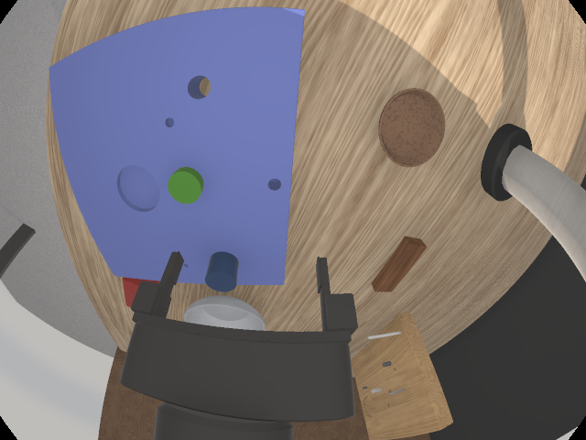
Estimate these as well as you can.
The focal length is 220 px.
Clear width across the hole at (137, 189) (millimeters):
38 millimetres
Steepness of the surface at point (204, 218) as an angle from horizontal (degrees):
0 deg
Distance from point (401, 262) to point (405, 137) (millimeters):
129 millimetres
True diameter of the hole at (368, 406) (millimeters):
50 millimetres
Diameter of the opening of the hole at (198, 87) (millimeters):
14 millimetres
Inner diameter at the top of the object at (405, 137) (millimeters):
58 millimetres
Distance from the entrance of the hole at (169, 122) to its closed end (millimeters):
5 millimetres
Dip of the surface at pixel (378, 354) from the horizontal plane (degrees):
90 deg
